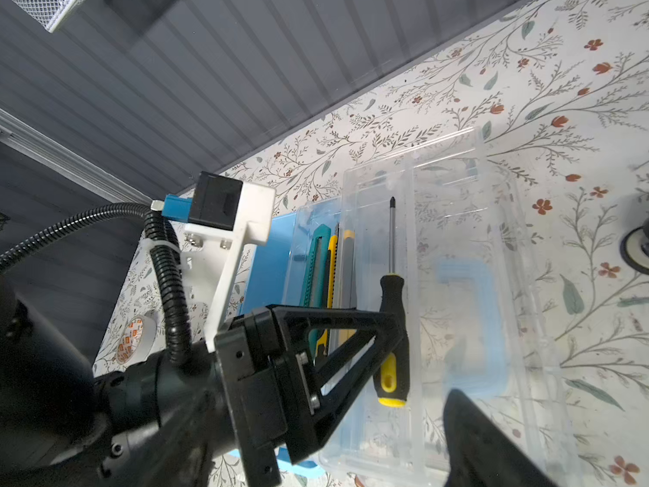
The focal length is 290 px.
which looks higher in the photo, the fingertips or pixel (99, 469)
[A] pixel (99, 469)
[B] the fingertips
B
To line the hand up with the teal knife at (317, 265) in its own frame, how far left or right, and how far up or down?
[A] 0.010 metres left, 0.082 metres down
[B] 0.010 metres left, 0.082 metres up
A
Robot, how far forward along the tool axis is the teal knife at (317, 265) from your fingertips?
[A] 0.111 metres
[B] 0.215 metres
B
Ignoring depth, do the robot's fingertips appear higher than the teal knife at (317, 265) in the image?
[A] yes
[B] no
B
